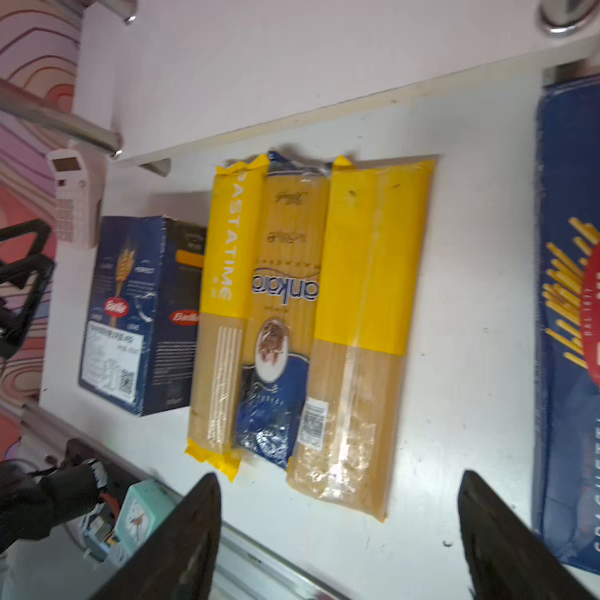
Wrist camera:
Is your hand currently to the right of the QR code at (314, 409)? Answer yes or no.
Yes.
do the fingertips overshoot the QR code when the gripper goes 22cm forward? Answer yes or no.
Yes.
